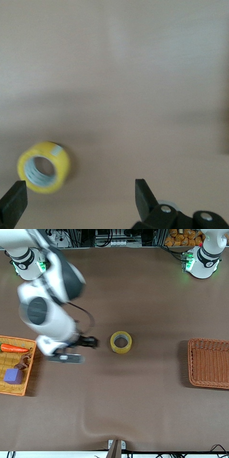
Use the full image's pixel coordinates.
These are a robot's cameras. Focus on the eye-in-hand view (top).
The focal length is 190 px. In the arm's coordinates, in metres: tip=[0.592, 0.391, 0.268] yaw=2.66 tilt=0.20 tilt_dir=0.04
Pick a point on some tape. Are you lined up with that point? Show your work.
Tape: pixel (43, 167)
Going straight down, the gripper lands at: (108, 117)
Error right in the picture ≈ -0.145 m
Error up in the picture ≈ -0.113 m
Picture right, in the arm's axes = (cos(yaw), sin(yaw)) = (cos(2.66), sin(2.66)) = (-0.886, 0.463)
Picture up, in the arm's axes = (-sin(yaw), cos(yaw)) = (-0.463, -0.886)
Move = error right × picture right + error up × picture up = -0.145 × (-0.886, 0.463) + (-0.113) × (-0.463, -0.886) = (0.181, 0.033) m
New position = tip + move = (0.592, 0.391) + (0.181, 0.033) = (0.773, 0.424) m
Distance to move = √(0.181² + 0.033²) = 0.184 m
Lined up (within 0.02 m)? 0.184 ≥ 0.02, so no
